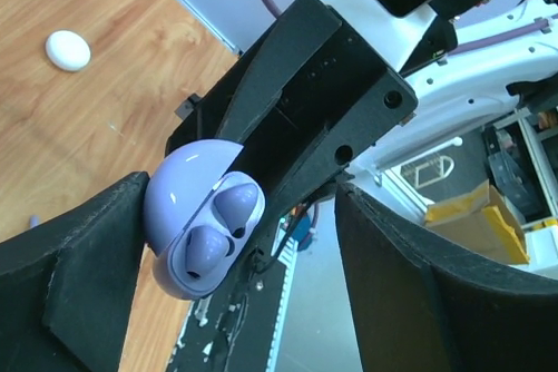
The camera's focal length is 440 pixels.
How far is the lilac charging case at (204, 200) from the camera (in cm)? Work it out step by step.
Actual span ≈ 5.0 cm
Edges: (158, 281), (237, 144)
Span in pixels = √((237 - 158)² + (281 - 144)²) = 158 px
Depth = focal length · actual span / span in pixels = 440 · 5.0 / 158 = 13.9 cm
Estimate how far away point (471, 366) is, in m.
0.061
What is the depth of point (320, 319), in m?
0.583
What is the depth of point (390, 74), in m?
0.188
